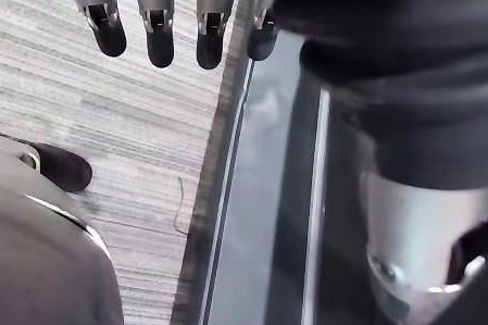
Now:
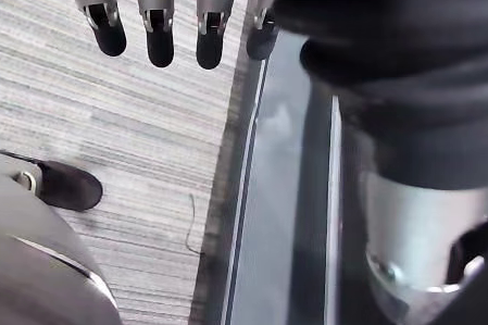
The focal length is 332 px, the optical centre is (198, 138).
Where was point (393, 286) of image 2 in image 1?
on the gripper
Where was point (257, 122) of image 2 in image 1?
[245, 106]
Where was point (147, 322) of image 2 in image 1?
[135, 298]
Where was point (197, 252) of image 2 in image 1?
[184, 233]
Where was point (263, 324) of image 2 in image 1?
[244, 301]
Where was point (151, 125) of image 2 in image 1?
[142, 109]
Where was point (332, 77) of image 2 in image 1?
on the gripper
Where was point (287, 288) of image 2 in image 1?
[269, 268]
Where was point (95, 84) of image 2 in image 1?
[85, 67]
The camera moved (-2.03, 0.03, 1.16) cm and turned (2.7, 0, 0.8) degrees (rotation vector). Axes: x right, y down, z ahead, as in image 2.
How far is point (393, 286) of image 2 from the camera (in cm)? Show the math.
Same point in image 1: it moves with the camera, so can't triangulate
Depth: about 9.3 cm
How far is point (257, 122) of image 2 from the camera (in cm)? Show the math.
Same point in image 1: (245, 106)
Lens distortion: small
Without the rotation = (245, 106) rotated by (-2.7, 0, -0.8) degrees = (244, 121)
Parallax in x = 244 - 257 = -13 px
Pixels from centre = 244 - 198 = 46 px
Depth = (focal length * move right - pixels from centre * move ahead) / parallax = (332 * (-2.03) - 46 * 1.16) / (-13) = (-673.96 - 53.36) / (-13) = -727.32 / (-13) = 55.9 cm
